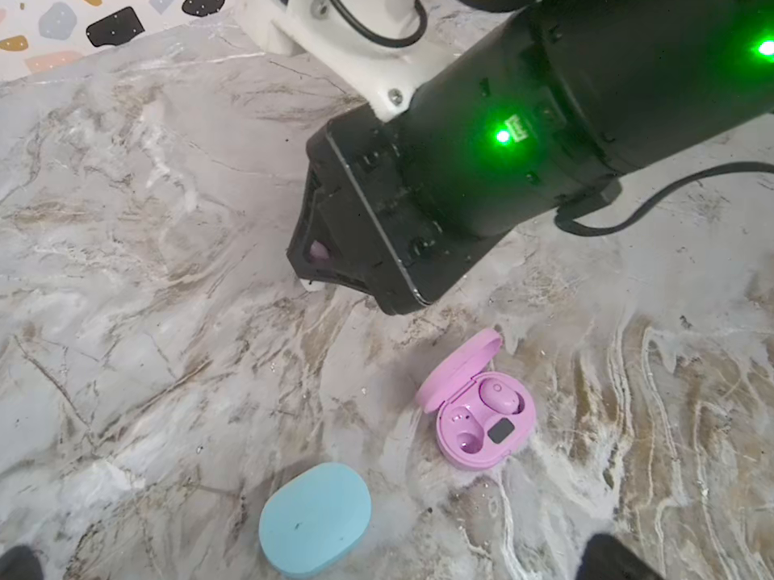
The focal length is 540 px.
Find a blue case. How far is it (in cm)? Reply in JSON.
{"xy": [315, 515], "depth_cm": 27.0}
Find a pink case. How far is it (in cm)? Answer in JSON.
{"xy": [471, 425], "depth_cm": 30.0}
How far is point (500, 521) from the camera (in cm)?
28.9
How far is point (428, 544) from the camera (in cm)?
28.4
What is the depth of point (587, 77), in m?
0.136
